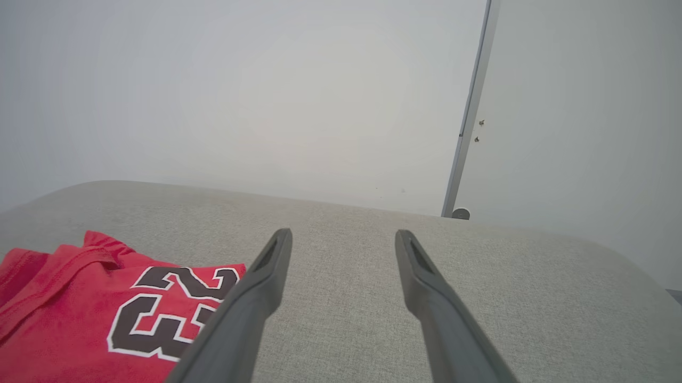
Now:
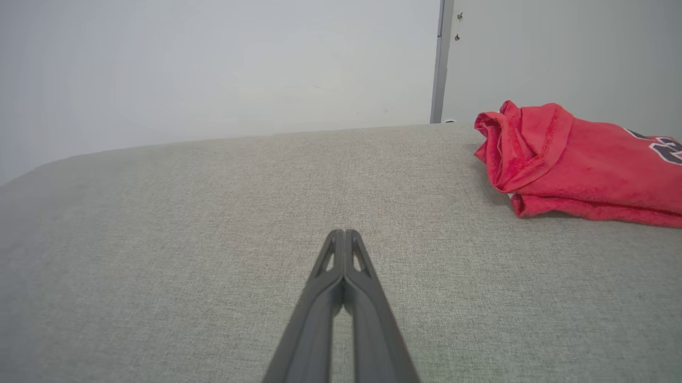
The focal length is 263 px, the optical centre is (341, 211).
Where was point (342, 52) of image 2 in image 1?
[372, 137]
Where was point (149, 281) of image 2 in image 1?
hidden
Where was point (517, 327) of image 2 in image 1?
out of view
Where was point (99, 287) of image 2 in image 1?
hidden
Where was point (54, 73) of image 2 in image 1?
[118, 104]
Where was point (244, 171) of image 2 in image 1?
[264, 239]
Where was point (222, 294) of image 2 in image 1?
hidden
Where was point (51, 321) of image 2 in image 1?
hidden
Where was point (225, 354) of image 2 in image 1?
out of view
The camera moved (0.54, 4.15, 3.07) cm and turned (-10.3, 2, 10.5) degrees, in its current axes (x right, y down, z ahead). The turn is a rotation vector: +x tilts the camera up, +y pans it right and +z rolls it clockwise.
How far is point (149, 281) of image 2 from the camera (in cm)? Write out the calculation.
Same point in image 1: hidden, so can't triangulate
Depth ≈ 20.3 cm
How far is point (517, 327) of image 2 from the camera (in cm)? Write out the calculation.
Same point in image 1: out of view, so can't triangulate
Depth ≈ 14.9 cm
